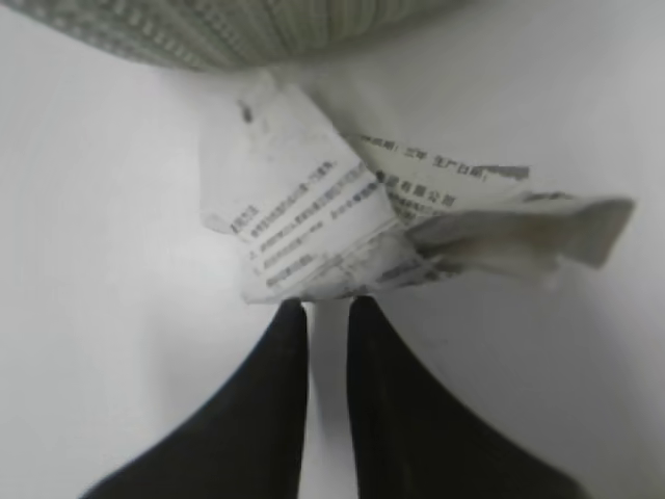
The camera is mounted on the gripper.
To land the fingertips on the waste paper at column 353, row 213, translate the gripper 0.2 in right, 1.1 in up and 0.3 in forward.
